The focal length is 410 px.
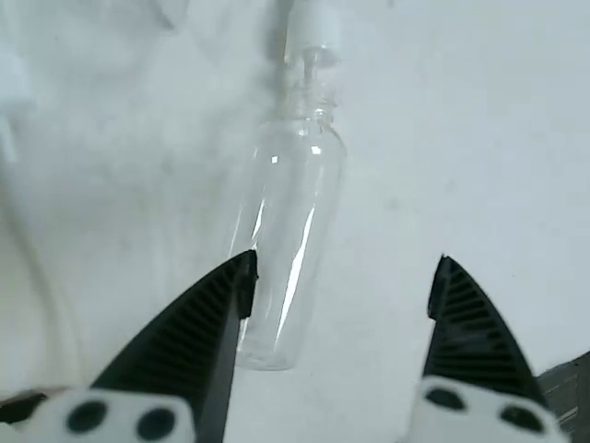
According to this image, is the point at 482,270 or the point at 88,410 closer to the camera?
the point at 88,410

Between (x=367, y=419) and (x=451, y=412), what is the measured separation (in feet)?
0.544

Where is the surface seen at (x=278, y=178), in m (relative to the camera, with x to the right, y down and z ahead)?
(-0.011, -0.020, 0.192)

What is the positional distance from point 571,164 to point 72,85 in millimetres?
286

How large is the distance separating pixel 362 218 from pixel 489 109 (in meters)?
0.103

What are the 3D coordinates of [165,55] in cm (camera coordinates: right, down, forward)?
(-5.6, -6.7, 16.9)

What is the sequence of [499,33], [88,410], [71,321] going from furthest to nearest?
[499,33] → [71,321] → [88,410]

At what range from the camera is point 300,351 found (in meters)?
0.206

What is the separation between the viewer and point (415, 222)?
0.742 ft

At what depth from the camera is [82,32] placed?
156 millimetres

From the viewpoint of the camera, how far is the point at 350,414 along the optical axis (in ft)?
0.719

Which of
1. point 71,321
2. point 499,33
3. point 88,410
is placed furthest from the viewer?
point 499,33

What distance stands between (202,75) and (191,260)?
0.079m

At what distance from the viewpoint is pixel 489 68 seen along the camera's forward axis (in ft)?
0.779

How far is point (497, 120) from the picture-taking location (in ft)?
0.799

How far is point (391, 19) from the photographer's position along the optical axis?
209mm

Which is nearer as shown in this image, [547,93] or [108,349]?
[108,349]

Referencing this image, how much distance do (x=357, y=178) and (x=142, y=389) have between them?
0.497 feet

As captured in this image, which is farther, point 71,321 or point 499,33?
point 499,33

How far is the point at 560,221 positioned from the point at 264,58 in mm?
217

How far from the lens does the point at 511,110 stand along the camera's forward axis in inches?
9.73

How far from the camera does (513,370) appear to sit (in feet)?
0.281

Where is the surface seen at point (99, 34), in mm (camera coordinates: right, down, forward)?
(-77, -71, 158)
